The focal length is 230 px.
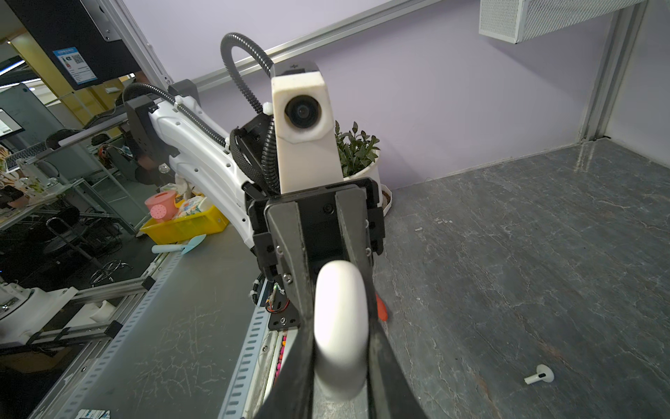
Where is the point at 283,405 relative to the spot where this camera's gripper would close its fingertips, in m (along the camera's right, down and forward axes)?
(-0.012, -0.004, -0.037)

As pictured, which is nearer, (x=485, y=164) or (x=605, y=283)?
(x=605, y=283)

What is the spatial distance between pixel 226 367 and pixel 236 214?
259 mm

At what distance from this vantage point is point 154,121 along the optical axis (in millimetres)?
343

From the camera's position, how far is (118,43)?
0.616 metres

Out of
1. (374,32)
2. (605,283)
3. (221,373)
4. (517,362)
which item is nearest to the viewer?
(517,362)

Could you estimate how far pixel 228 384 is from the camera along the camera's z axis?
0.398m

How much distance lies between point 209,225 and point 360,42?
0.654 metres

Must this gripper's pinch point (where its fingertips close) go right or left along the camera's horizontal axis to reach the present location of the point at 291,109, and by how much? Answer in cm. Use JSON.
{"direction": "left", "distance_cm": 2.6}

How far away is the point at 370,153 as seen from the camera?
49.7cm

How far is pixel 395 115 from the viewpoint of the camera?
615 millimetres

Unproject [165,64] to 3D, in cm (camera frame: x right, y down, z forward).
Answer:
(-43.1, -31.8, 58.2)

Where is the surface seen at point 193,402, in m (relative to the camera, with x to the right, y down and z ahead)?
(-0.244, 0.316, 0.393)

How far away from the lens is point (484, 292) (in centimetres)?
38.2

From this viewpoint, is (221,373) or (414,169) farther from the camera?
(414,169)

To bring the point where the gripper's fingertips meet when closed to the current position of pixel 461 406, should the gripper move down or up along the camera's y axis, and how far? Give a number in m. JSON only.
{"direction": "down", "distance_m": 0.187}

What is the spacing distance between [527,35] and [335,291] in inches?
20.19

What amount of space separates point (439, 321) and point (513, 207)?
29.0 cm

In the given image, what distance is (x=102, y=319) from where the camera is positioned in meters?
0.620

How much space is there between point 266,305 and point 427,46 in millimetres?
639

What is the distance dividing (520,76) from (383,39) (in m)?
0.340

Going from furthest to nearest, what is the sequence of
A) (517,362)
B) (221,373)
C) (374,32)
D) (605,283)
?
(374,32) → (221,373) → (605,283) → (517,362)

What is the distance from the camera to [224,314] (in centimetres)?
51.2

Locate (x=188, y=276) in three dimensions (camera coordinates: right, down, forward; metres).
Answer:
(-0.418, 0.195, 0.651)

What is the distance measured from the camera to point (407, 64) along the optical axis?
554mm

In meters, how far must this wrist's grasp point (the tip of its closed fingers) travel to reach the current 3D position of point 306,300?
0.022

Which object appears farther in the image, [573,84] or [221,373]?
[573,84]
